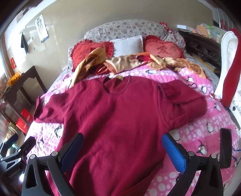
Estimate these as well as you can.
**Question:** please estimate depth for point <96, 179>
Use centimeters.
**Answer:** 17.0

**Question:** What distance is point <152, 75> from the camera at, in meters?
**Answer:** 0.347

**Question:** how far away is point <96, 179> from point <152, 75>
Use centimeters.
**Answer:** 39.8

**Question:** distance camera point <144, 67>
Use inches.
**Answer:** 16.2

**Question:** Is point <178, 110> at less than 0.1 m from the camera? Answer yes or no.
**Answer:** No.

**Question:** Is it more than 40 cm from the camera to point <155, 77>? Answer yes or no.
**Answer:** No.

